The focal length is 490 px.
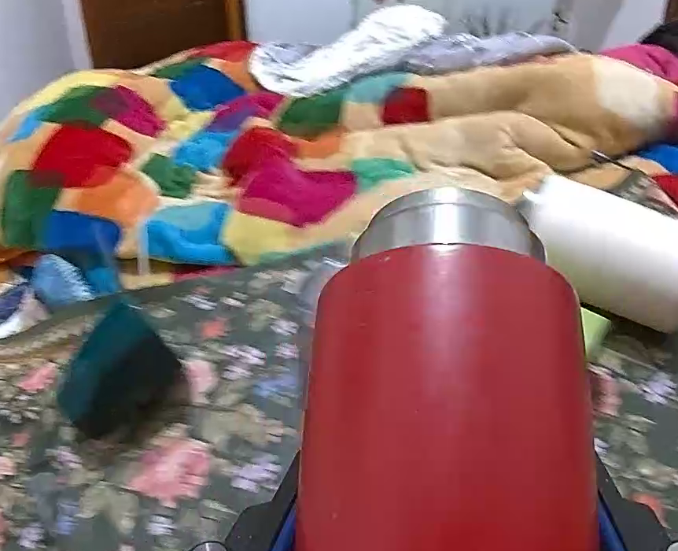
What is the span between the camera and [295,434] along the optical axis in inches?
11.38

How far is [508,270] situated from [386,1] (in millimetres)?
1819

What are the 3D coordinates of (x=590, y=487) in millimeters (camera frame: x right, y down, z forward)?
(44, 37, 71)

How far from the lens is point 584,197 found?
0.299 metres

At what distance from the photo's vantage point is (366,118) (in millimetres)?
763

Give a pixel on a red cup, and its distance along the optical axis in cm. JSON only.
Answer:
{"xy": [447, 523], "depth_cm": 6.1}

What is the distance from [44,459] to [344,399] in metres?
0.342

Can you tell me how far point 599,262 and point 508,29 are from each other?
211.0 cm

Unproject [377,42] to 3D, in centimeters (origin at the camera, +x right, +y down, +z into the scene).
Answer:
(5.5, -48.0, 91.4)

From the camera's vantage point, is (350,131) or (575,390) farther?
(350,131)

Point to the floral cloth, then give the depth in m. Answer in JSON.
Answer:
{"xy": [54, 475], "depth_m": 0.288}

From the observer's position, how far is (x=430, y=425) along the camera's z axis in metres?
0.067

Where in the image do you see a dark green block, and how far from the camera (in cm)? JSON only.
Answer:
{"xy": [117, 373], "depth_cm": 28.1}

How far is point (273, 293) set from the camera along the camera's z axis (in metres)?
0.378

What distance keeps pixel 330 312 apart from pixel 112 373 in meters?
0.245

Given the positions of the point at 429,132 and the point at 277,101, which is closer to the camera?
the point at 429,132

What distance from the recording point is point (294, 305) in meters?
0.366

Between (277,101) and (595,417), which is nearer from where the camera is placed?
(595,417)

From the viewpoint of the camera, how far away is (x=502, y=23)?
1940mm

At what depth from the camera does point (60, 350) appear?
0.508 m
